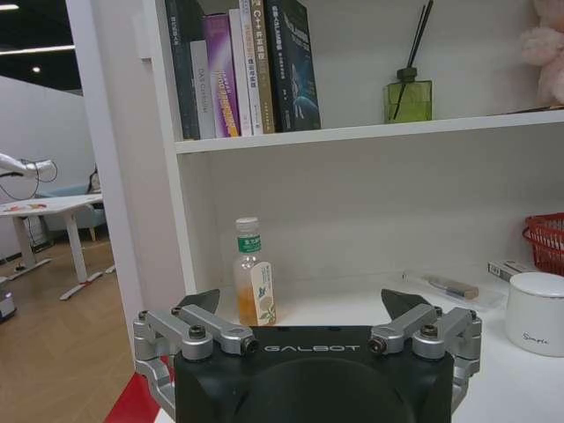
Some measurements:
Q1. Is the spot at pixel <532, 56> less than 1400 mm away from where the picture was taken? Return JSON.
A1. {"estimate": true}

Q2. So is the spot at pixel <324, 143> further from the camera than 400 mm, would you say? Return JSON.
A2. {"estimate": true}

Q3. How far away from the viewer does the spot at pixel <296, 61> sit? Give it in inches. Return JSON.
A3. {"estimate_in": 25.2}

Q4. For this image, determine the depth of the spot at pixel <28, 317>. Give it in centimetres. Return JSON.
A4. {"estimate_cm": 256.9}

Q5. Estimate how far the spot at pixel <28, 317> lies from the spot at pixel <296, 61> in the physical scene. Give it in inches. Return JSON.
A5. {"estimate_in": 114.7}

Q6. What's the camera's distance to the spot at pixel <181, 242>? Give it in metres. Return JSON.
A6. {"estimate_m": 0.533}

